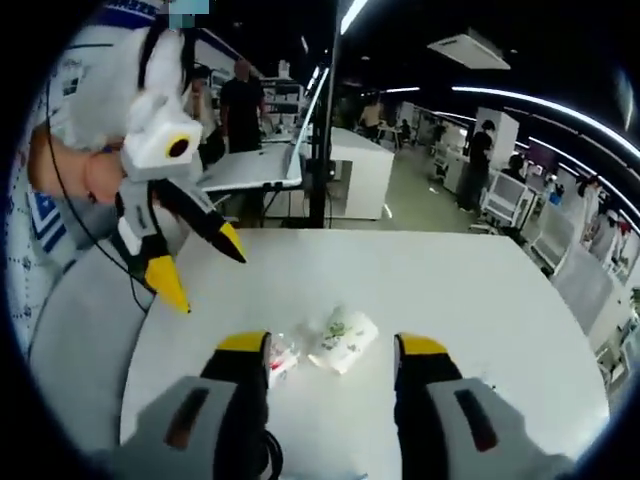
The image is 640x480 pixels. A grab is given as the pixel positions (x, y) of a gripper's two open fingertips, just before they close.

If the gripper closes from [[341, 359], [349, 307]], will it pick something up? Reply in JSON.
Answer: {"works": false, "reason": "finger_hits_object"}

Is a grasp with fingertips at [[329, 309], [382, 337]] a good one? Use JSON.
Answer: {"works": true}

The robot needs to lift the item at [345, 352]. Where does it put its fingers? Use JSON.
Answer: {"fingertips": [[319, 316], [373, 346]]}

